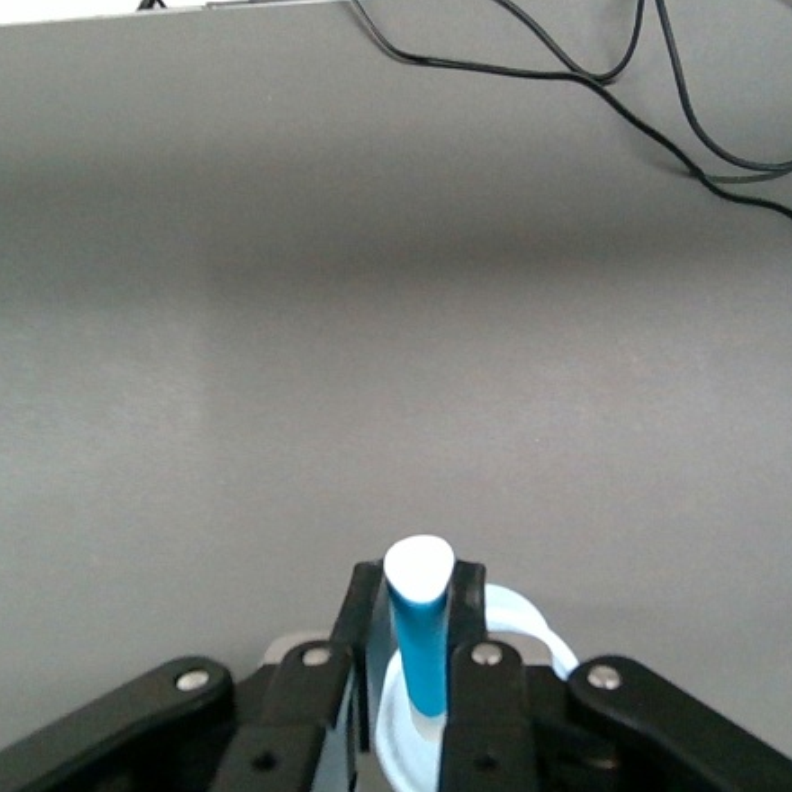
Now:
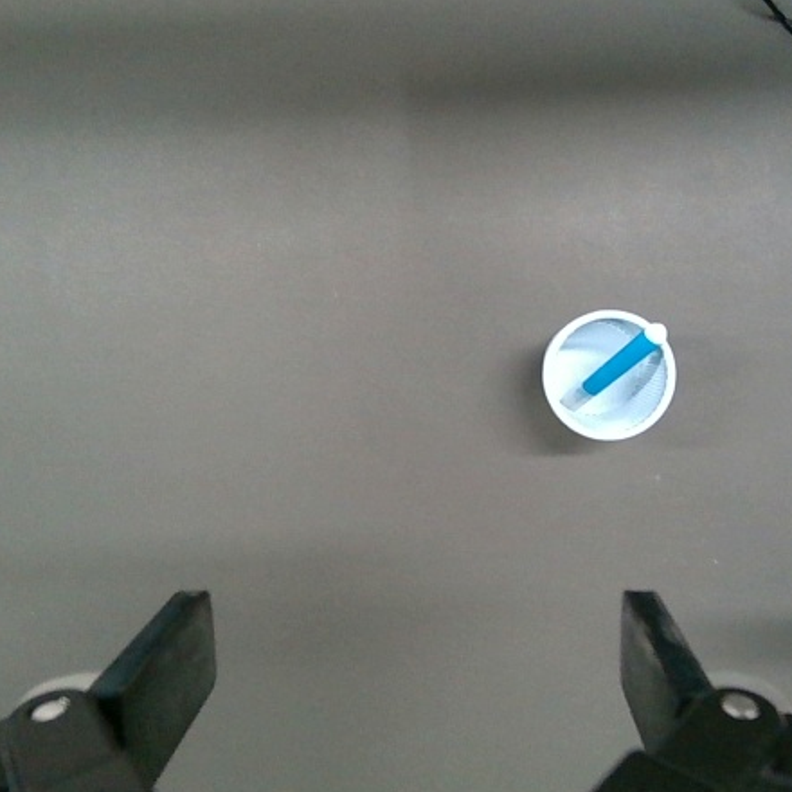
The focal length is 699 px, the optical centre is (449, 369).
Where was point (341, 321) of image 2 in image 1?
[103, 602]
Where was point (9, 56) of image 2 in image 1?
out of view
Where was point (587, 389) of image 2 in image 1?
hidden
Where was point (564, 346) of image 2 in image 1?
hidden
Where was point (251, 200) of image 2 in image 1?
out of view
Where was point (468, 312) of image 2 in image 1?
[292, 583]
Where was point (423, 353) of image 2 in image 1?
[225, 648]
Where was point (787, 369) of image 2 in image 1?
[763, 652]
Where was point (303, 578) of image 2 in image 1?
out of view
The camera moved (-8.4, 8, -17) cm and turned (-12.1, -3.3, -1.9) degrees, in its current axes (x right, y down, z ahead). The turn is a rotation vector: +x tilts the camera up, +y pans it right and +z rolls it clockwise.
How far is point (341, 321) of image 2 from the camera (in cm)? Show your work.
Match in image 1: (103, 602)
Lens distortion: small
Without the rotation = (103, 602) rotated by (12.1, 3.3, 1.9) degrees = (161, 433)
Disparity in x = 161 − 341 = -180 px
Pixels from centre = 161 − 449 = -288 px
Depth = (focal length × move right − pixels from centre × move ahead) / disparity = (699 × (-8.4) − (-288) × (-17)) / (-180) = (-5871.6 − 4896) / (-180) = -10767.6 / (-180) = 59.8 cm
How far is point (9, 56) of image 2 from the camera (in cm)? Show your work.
Match in image 1: out of view, so can't triangulate
Depth by eye ≈ 59.6 cm
